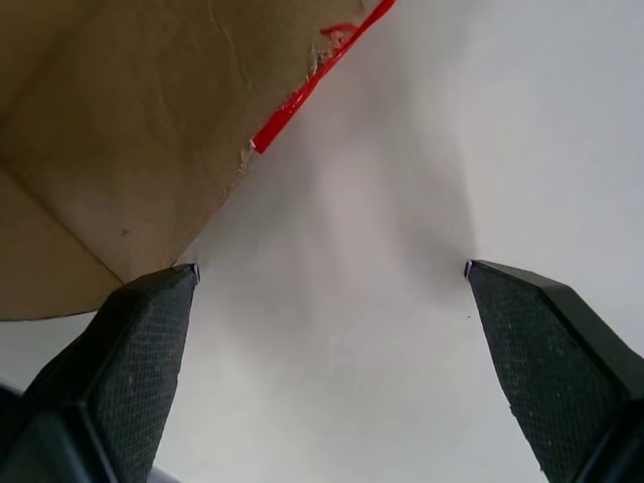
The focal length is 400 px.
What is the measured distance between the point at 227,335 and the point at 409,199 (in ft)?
0.20

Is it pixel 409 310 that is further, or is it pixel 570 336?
pixel 409 310

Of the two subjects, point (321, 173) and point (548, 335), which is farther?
point (321, 173)

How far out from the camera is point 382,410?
11.3 cm

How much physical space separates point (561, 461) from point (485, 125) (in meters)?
0.08

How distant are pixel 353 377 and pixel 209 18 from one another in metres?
0.10

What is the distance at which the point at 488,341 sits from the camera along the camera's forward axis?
9.3cm

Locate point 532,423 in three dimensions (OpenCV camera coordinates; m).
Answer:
(0.041, 0.034, 0.073)

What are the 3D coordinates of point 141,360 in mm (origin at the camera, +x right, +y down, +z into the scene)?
(-30, 20, 67)

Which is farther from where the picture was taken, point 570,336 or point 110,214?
point 110,214

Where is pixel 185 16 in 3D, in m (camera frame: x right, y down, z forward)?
(-0.030, -0.053, 0.092)

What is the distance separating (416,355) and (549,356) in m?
0.04

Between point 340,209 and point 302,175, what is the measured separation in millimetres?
14

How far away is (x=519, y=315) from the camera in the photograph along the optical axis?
7.7 centimetres

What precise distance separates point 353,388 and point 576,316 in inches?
2.53

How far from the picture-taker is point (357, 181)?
10.6 cm

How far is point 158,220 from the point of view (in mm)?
99

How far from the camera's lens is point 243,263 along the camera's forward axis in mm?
109

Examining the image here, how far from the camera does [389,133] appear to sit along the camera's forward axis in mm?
103

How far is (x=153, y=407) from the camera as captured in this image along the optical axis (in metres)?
0.07

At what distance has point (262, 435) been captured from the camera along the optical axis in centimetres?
11.4
